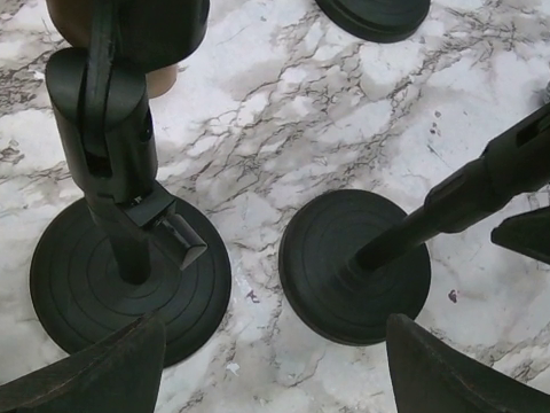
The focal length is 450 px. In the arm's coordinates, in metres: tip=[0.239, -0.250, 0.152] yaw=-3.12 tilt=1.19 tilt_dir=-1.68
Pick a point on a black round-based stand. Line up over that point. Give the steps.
Black round-based stand: pixel (84, 302)
Where the gripper would land: (217, 362)
Gap right in the picture: about -0.076 m
Gap up in the picture: about 0.028 m
Picture right, in the arm's axes = (cos(yaw), sin(yaw)) = (cos(-3.12), sin(-3.12)) = (-1.000, -0.022)
Picture up, in the arm's axes = (-sin(yaw), cos(yaw)) = (0.022, -1.000)
Move = gap right * picture right + gap up * picture up = -0.076 * (-1.000, -0.022) + 0.028 * (0.022, -1.000) = (0.077, -0.026) m
New position = tip + move = (0.239, -0.250) + (0.077, -0.026) = (0.316, -0.276) m
Length of the move = sqrt(0.077^2 + (-0.026)^2) = 0.081 m
Already lined up (within 0.02 m)? 0.081 >= 0.02, so no
